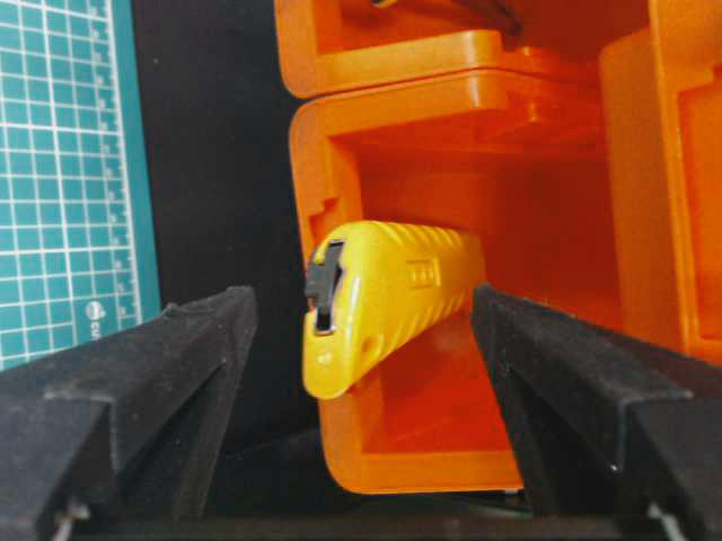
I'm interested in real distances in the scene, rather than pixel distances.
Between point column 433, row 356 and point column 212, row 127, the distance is 158 millimeters.
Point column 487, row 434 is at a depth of 210 millimeters.
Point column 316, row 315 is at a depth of 163 millimeters.
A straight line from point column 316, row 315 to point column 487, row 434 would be 76 millimeters long.
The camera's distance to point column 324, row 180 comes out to 195 millimeters.
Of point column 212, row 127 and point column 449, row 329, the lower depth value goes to point column 449, row 329.
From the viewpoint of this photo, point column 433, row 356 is 272 millimeters away.
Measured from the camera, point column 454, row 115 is 187 millimeters away.
